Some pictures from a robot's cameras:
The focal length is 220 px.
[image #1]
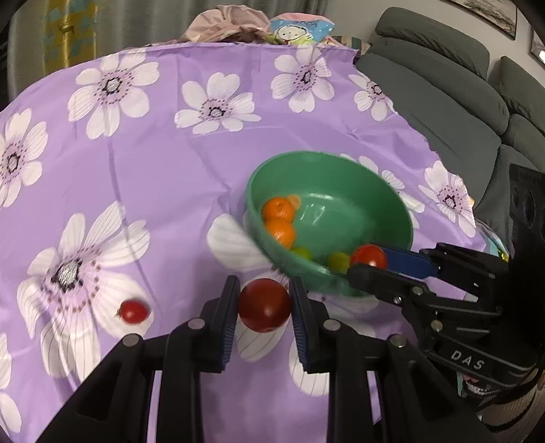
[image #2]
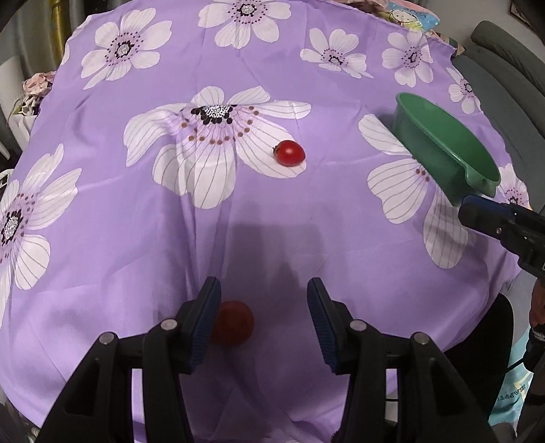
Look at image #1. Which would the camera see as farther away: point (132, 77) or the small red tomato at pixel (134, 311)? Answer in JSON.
{"value": "point (132, 77)"}
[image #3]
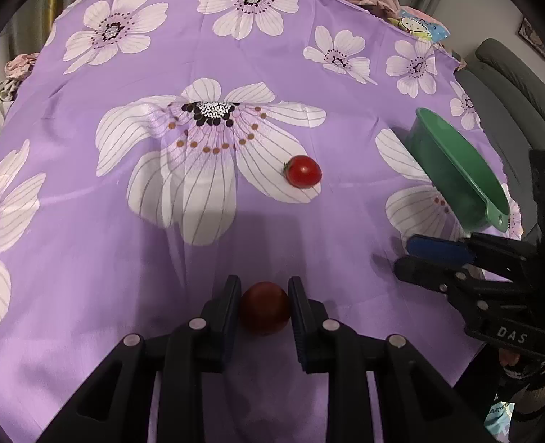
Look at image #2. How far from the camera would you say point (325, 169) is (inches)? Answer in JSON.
{"value_in": 9.3}
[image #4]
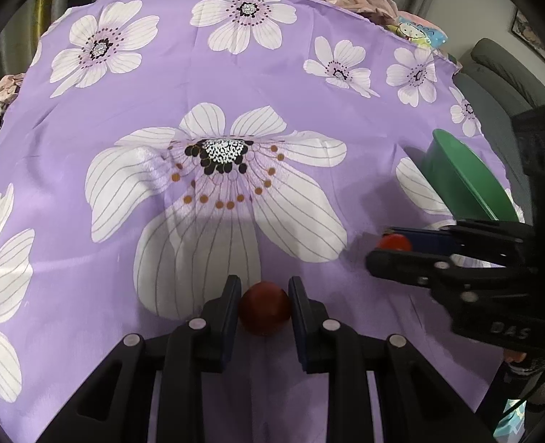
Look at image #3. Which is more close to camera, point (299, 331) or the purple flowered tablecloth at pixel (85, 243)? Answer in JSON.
{"value": "point (299, 331)"}
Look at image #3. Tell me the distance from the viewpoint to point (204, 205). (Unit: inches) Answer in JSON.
{"value_in": 6.0}
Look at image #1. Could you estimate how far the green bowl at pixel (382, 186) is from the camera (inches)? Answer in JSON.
{"value_in": 11.5}
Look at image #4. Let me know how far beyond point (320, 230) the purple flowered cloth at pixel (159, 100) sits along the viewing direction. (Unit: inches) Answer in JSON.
{"value_in": 2.4}
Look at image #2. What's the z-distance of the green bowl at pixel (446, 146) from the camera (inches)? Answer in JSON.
{"value_in": 7.1}
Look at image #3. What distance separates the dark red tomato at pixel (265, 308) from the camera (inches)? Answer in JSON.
{"value_in": 4.0}
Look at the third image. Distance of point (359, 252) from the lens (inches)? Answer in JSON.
{"value_in": 6.6}
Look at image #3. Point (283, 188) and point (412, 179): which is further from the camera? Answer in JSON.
{"value": "point (412, 179)"}
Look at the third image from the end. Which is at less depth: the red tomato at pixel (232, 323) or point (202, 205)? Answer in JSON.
{"value": "red tomato at pixel (232, 323)"}
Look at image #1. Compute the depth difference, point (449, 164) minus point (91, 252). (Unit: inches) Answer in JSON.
{"value_in": 12.6}
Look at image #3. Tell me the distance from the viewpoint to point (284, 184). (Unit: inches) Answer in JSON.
{"value_in": 7.3}
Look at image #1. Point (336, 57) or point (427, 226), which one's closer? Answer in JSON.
{"value": "point (427, 226)"}
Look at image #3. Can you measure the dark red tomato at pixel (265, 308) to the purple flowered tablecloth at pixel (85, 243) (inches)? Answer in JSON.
{"value_in": 5.0}
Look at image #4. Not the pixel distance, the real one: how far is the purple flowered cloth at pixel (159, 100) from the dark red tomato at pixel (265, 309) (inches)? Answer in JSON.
{"value_in": 11.2}
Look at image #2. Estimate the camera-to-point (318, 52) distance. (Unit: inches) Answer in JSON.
{"value_in": 19.8}
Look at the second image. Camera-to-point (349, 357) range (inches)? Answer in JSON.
{"value_in": 2.5}
